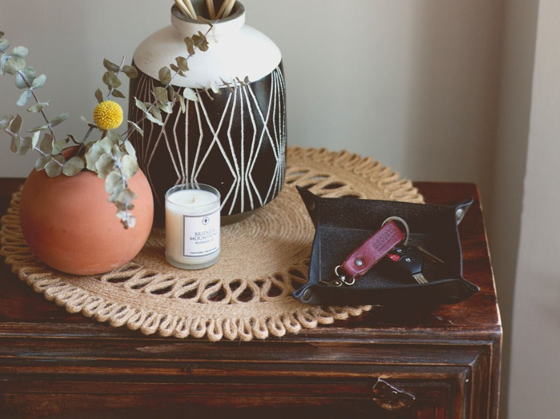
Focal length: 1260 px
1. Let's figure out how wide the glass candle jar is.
It's about 4.9 centimetres across.
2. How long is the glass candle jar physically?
It's about 8.0 centimetres long.
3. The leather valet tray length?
Maybe 14.3 centimetres.
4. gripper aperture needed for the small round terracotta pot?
Somewhere near 11.9 centimetres.
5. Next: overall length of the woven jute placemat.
Roughly 35.9 centimetres.
